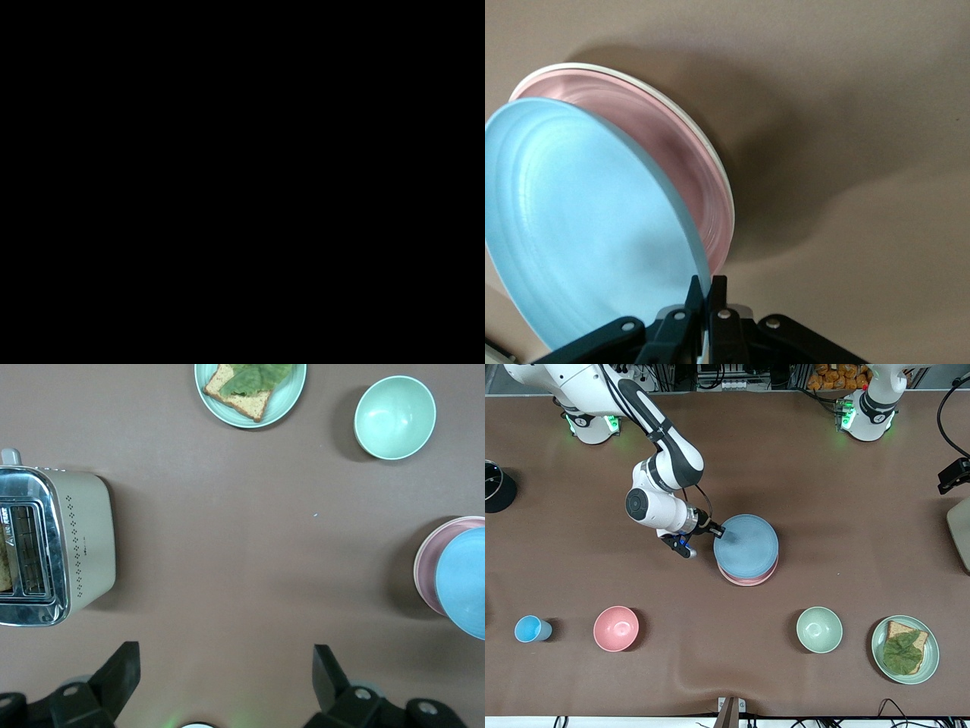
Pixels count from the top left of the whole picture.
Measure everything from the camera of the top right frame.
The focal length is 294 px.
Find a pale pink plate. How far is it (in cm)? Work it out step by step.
Pixel: (674, 151)
Edge pixels: (550, 66), (733, 223)
Span in the image = √((733 - 550)² + (223 - 66)²) = 241 px
Real span ≈ 16.3 cm
Distance = focal length × real span / span in the image = 294 × 16.3 / 241 = 19.9 cm
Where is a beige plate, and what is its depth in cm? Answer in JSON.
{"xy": [716, 163], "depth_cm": 19.2}
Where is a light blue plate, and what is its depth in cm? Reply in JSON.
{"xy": [583, 227], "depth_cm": 19.9}
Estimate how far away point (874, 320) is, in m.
0.26
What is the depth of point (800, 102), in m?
0.18
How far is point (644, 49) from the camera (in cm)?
19.1
